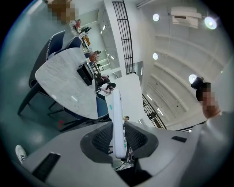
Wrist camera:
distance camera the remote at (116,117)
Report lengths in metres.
The camera is 0.101 m from the remote at (116,117).
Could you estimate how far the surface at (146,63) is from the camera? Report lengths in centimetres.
465.2 cm.
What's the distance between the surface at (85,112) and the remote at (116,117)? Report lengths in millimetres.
It's about 404 mm.
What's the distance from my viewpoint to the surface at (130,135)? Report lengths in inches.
I'd estimate 3.3 in.
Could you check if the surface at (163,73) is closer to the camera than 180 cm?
No.
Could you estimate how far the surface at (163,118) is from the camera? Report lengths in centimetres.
465.3 cm from the camera.
